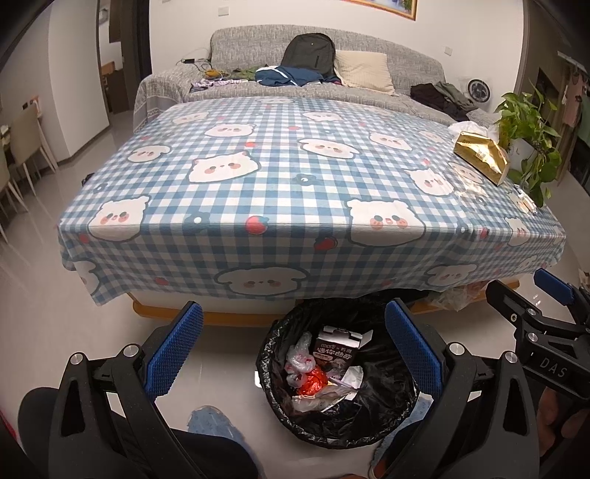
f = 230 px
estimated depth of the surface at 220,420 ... 394 mm
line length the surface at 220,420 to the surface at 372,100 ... 1458 mm
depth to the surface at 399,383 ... 326 mm
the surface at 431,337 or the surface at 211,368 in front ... The surface at 431,337
